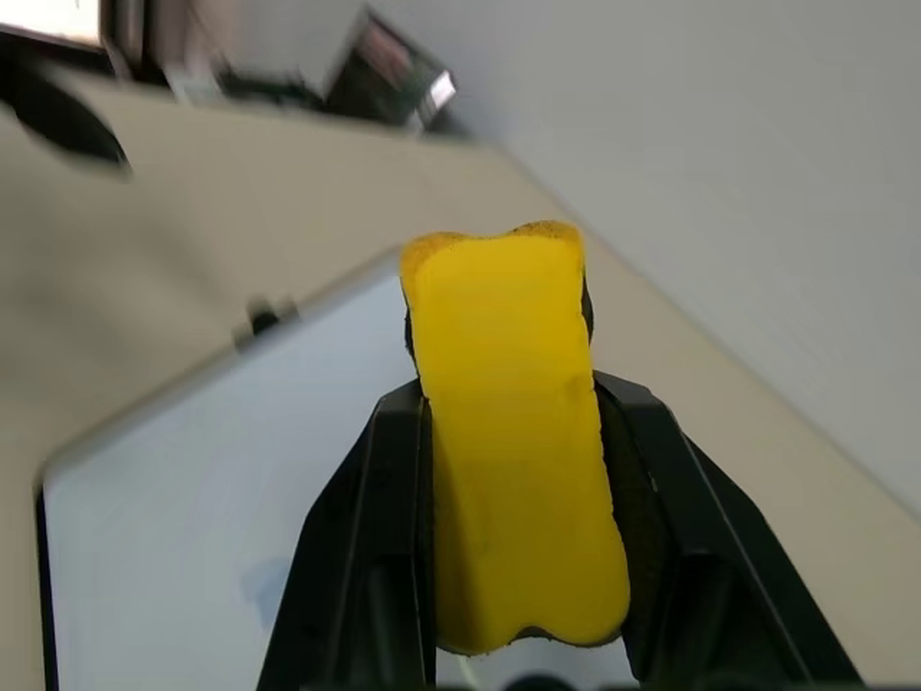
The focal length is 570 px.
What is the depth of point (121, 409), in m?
0.298
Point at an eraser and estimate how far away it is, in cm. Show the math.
Location: (517, 434)
Edge pixels: (494, 237), (536, 629)
Size in the image = √((536 - 494)² + (629 - 237)²) = 394 px
Actual size ≈ 5.7 cm
Distance = focal length · actual size / size in the image = 570 · 5.7 / 394 = 8.2 cm
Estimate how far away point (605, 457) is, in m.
0.082
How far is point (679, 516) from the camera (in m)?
0.063
